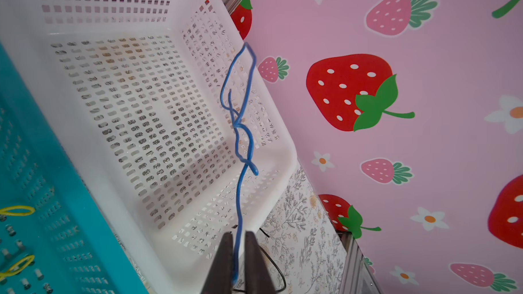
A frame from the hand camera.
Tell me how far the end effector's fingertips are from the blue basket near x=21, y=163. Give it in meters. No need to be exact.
Estimated at 0.18 m.
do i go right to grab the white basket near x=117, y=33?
No.
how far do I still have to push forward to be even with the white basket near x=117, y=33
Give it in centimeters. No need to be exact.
Approximately 26 cm.
